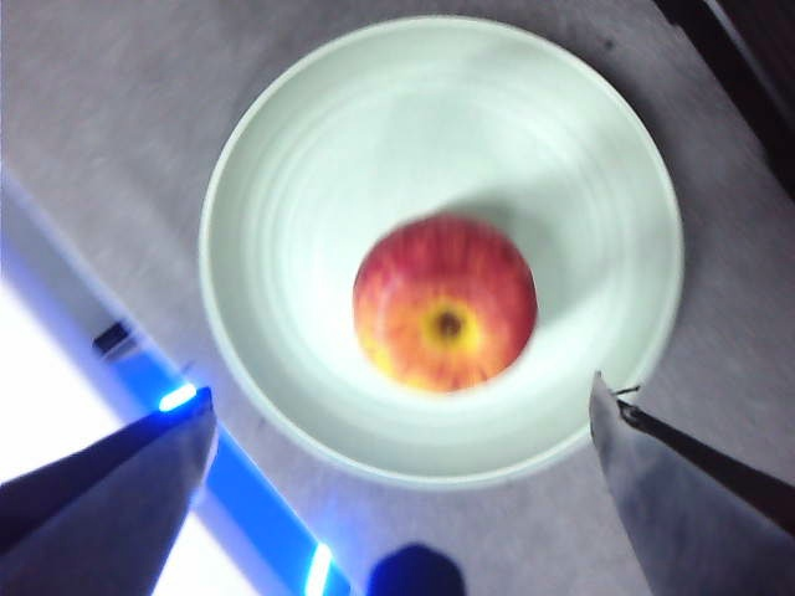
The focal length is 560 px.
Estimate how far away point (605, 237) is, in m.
0.243
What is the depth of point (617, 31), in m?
0.235
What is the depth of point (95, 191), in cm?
27.2
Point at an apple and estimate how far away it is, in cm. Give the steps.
Location: (445, 309)
Edges: (355, 324), (531, 281)
Apparent size = sqrt((531 - 355)^2 + (324 - 281)^2) = 181 px
Physical size: about 6.6 cm
Depth = focal length * physical size / apparent size = 560 * 6.6 / 181 = 20.4 cm
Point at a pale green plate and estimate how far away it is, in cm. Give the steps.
Location: (410, 118)
Edges: (273, 421), (605, 82)
Apparent size = sqrt((605 - 273)^2 + (421 - 82)^2) = 474 px
Physical size: about 20.3 cm
Depth = focal length * physical size / apparent size = 560 * 20.3 / 474 = 24.0 cm
